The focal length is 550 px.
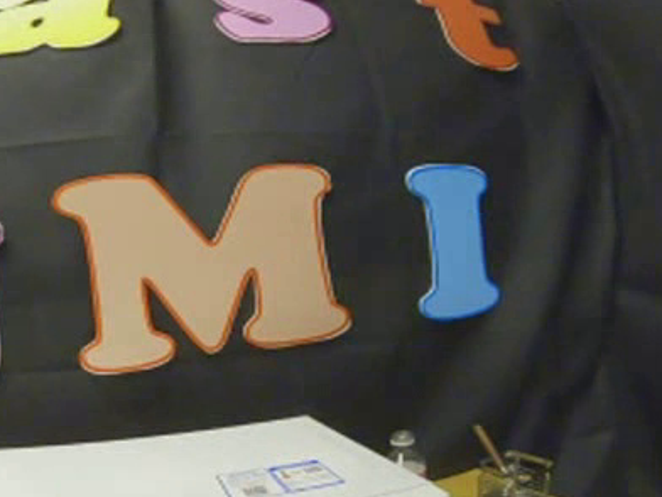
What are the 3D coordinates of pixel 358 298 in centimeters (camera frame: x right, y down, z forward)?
(3.7, 7.2, 69.4)

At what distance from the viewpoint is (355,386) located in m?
0.688

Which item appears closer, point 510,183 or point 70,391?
point 70,391

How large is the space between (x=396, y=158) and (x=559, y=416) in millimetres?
483

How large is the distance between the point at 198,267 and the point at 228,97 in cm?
24.6

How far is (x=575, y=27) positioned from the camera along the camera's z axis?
808mm

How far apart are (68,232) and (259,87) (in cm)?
31.2

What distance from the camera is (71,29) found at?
57.1 centimetres

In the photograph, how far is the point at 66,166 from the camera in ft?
1.865

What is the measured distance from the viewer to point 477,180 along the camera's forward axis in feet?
2.459

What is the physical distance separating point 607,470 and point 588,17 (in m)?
0.830

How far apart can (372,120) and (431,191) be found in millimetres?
132

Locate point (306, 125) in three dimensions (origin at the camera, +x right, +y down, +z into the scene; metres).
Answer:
(-0.026, -0.178, 0.675)

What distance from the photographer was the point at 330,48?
694 millimetres

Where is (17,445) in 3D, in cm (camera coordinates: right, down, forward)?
(-37.3, 26.5, 52.8)

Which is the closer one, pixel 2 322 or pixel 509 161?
pixel 2 322

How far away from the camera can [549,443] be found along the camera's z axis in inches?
28.30

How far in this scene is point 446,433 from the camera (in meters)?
0.695

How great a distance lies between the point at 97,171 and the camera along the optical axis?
1.907ft

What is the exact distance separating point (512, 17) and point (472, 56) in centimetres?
14.2
